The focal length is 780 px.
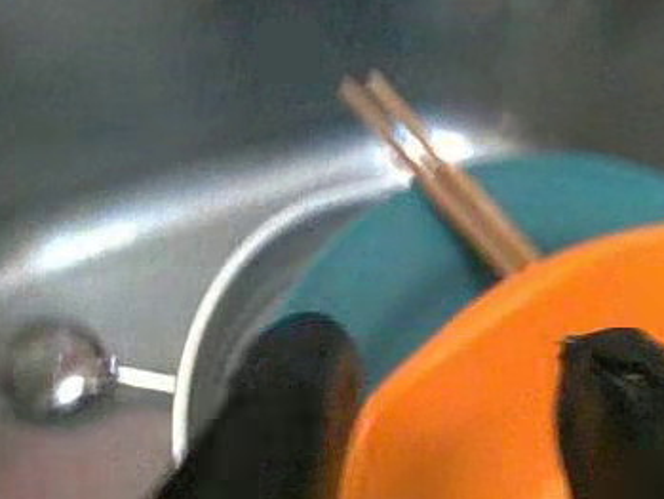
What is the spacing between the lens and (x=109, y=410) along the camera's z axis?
0.884 ft

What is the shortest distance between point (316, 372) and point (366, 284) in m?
0.133

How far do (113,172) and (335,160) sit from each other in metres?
0.095

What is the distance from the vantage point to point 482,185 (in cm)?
24.3

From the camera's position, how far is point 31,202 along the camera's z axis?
0.991 feet

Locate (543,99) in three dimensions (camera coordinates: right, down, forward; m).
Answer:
(0.095, -0.066, 0.344)

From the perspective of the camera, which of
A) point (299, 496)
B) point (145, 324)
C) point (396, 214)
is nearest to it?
point (299, 496)

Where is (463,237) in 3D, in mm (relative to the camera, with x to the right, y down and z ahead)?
(39, -3, 227)

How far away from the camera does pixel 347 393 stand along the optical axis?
0.302ft

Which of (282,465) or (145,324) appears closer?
(282,465)

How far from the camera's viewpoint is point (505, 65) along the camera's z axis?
1.121 ft

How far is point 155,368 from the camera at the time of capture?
0.926 ft

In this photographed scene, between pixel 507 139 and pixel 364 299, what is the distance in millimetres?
172

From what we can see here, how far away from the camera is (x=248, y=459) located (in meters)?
0.069

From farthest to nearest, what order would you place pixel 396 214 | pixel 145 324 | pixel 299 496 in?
pixel 145 324, pixel 396 214, pixel 299 496

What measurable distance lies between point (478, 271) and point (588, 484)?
0.135 meters

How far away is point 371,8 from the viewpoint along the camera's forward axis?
0.326 metres

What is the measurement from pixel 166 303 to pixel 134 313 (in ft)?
0.041

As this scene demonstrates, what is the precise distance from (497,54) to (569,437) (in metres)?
0.271

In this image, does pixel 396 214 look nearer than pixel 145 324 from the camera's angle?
Yes

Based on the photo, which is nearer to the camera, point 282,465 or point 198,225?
point 282,465

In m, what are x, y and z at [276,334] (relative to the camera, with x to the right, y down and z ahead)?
(-0.007, 0.011, 0.094)

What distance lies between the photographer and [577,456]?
93 millimetres
